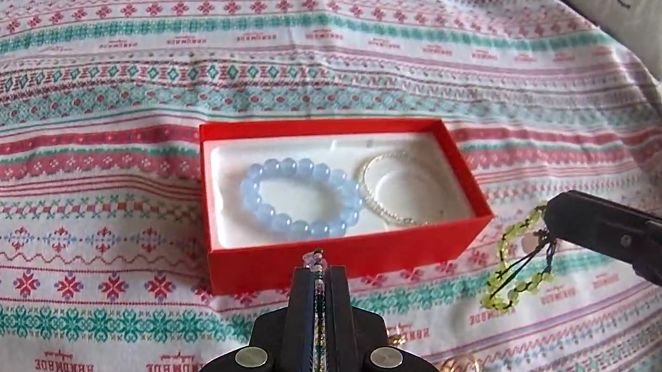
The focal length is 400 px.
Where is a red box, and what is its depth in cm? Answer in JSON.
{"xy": [237, 270], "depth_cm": 21.5}
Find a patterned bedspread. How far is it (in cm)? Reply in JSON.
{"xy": [58, 76], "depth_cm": 28.9}
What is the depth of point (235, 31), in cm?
39.7
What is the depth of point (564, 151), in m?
0.390
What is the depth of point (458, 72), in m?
0.449
